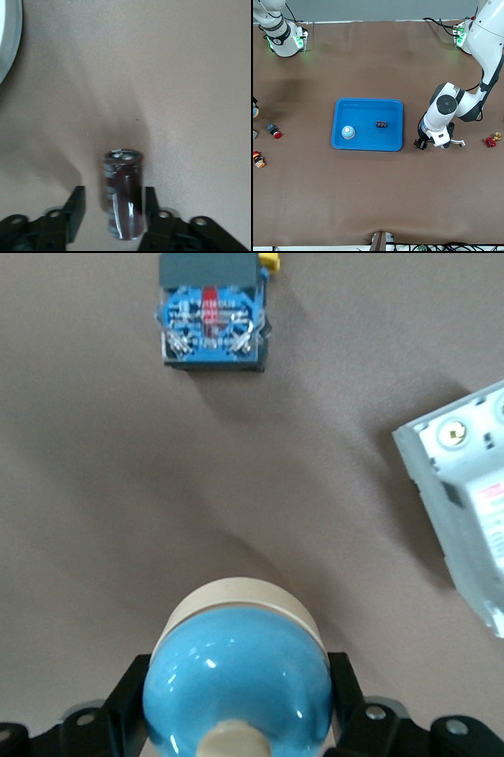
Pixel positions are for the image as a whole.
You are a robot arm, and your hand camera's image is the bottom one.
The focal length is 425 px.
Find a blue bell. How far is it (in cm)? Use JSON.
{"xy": [234, 689], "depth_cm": 11.5}
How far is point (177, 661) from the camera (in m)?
0.122
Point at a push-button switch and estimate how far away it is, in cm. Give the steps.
Position in the image: (214, 320)
Edge pixels: (159, 309), (266, 312)
Apparent span = √((266 − 159)² + (312 − 309)²) = 107 px
Actual span ≈ 3.5 cm
Depth = focal length × actual span / apparent span = 425 × 3.5 / 107 = 13.9 cm
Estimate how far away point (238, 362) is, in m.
0.143
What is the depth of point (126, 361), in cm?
16.9
